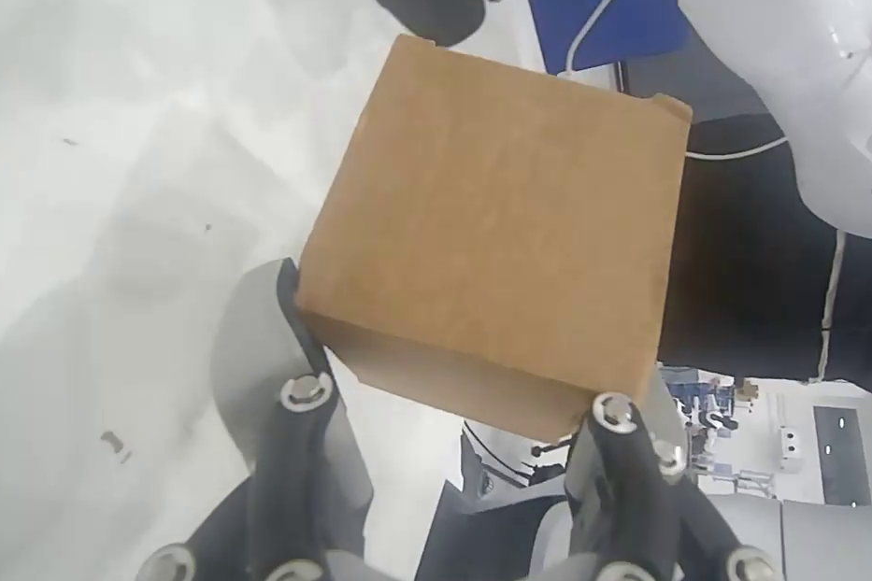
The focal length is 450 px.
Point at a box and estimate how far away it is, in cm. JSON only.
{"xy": [484, 264], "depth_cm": 9.8}
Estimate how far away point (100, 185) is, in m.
0.129
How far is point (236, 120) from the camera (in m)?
0.168
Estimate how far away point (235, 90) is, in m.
0.167
